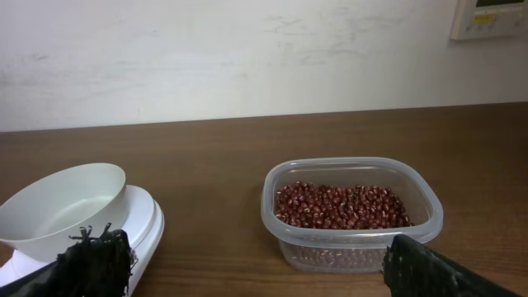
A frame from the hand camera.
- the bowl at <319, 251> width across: 156 mm
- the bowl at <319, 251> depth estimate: 238 mm
